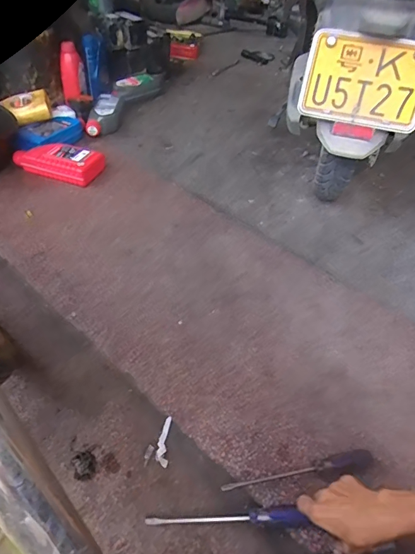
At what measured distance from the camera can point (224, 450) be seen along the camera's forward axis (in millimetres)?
636

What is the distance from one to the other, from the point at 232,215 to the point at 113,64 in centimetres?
82.1

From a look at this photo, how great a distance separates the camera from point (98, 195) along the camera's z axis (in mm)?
1073

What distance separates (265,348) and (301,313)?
125 mm

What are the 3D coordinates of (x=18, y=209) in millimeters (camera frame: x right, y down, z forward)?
(-467, -168, 1007)

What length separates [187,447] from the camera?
0.648 metres

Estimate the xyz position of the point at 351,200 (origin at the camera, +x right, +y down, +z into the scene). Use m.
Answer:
(0.404, -0.213, 1.141)

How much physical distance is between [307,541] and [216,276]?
52.3 cm

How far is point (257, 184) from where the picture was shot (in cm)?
119.4

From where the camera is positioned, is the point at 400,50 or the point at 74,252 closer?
the point at 400,50

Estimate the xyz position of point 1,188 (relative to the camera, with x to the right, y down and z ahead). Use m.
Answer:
(-0.537, -0.231, 1.061)

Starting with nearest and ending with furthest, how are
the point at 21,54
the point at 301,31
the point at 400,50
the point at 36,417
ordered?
the point at 36,417, the point at 400,50, the point at 301,31, the point at 21,54

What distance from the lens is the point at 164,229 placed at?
100.6 cm

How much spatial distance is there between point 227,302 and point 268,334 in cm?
11.5

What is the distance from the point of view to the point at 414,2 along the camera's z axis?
0.668 m

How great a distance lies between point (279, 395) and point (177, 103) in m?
1.198

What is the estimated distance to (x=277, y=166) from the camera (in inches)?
49.70

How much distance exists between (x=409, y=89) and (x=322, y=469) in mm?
691

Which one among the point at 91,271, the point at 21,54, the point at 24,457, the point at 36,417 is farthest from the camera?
the point at 21,54

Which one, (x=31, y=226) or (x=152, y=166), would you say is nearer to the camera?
(x=31, y=226)

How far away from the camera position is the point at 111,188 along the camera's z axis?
1.100 m

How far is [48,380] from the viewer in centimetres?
72.0

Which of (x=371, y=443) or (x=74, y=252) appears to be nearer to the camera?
(x=371, y=443)
